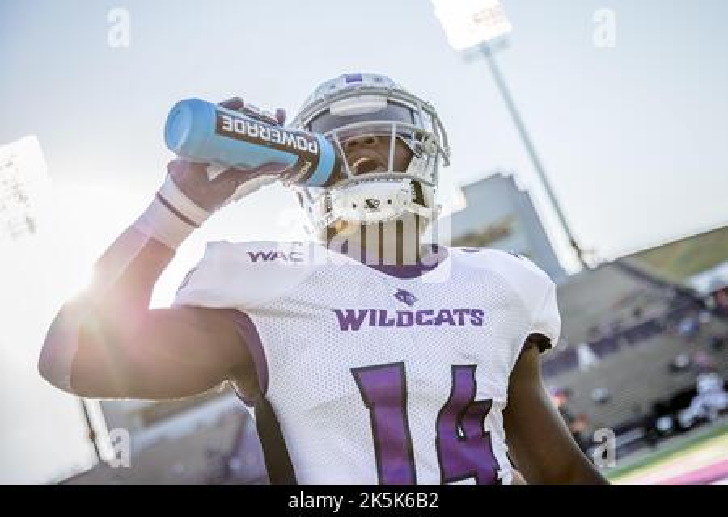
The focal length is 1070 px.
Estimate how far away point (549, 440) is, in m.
1.796
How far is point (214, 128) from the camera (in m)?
1.401
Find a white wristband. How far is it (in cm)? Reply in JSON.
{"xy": [170, 215], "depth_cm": 146.9}
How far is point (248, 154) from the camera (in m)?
1.443
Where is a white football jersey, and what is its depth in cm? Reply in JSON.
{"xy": [382, 356], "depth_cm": 159.8}
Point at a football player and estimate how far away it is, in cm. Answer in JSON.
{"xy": [335, 317], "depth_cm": 162.5}
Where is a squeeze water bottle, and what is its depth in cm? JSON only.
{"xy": [249, 142], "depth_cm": 143.9}
